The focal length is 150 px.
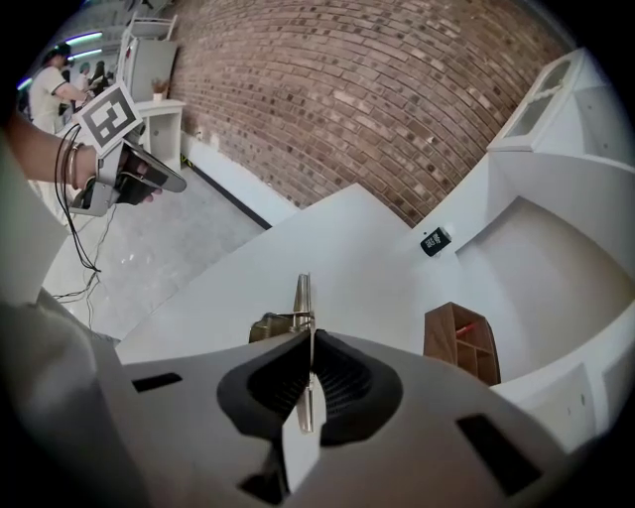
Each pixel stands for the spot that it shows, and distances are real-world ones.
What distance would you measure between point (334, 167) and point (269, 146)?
49.4cm

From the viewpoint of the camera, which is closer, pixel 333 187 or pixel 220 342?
pixel 220 342

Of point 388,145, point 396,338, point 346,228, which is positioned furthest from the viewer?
point 388,145

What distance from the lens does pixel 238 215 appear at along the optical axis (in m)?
1.205

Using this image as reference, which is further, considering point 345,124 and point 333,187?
point 333,187

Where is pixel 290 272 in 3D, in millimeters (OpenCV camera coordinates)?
(-38, 23, 218)

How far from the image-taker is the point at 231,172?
1.119 metres

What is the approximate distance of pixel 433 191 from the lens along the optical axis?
61.2 centimetres

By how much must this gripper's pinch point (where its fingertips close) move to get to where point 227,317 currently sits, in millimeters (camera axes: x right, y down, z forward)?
(-90, 13, 39)

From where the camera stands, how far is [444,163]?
20.27 inches

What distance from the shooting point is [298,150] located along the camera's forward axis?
0.807m

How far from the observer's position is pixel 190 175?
1.258 m

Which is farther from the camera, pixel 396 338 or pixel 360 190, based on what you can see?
pixel 360 190

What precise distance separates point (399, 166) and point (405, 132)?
16.8 cm

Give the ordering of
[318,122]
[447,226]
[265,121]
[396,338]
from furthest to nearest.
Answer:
[265,121] → [318,122] → [447,226] → [396,338]

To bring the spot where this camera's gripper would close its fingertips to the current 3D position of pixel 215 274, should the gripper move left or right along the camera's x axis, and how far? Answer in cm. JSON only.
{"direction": "left", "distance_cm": 11.7}

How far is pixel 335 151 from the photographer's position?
72.5 cm

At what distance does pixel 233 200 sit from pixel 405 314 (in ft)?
4.883

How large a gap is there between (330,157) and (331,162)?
0.093 ft

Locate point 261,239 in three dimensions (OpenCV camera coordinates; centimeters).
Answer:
(-8.6, -2.7, 23.0)

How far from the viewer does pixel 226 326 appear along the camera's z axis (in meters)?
0.139

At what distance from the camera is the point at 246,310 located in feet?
0.524

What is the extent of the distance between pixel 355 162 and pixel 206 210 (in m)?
1.218

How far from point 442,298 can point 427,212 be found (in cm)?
50.1

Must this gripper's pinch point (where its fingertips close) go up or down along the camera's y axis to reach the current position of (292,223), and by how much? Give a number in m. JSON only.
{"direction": "up", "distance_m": 0.117}

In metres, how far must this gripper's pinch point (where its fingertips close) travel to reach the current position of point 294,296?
0.093

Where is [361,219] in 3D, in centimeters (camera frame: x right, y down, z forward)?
(13.8, -11.1, 43.7)
